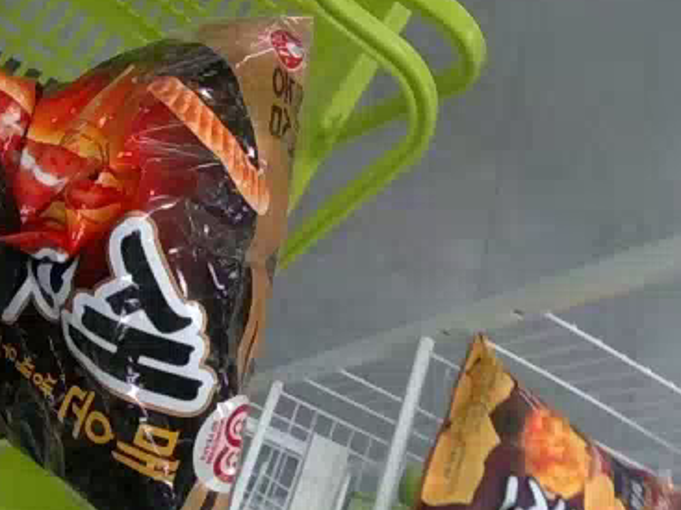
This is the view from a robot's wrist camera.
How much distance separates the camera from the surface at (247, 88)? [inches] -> About 7.7 inches.
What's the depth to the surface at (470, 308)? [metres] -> About 0.516 metres.
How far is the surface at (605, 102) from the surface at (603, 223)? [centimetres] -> About 32.0 centimetres.
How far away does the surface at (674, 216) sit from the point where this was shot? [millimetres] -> About 1831 millimetres.
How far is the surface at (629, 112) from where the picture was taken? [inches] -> About 73.3 inches.
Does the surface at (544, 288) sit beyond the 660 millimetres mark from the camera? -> Nope.
